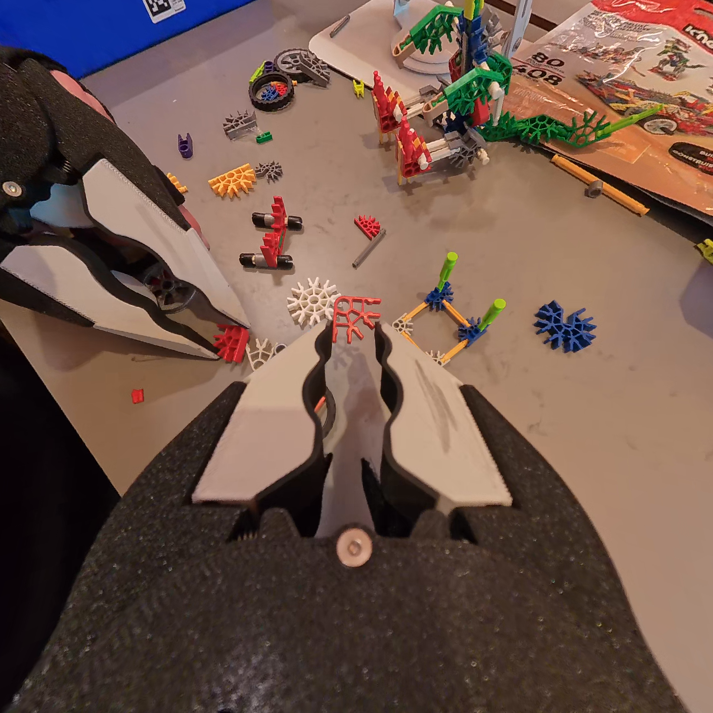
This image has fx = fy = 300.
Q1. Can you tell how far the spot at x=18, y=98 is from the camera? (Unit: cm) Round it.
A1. Depth: 11 centimetres.

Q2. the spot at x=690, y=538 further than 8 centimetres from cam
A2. yes

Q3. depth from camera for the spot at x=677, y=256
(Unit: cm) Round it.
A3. 23 centimetres or so.

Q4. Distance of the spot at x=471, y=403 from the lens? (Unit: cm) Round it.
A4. The depth is 9 centimetres.

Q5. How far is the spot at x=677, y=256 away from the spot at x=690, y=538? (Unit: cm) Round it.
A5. Estimated: 20 centimetres.

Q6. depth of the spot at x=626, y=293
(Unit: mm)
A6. The spot at x=626, y=293 sits about 216 millimetres away.

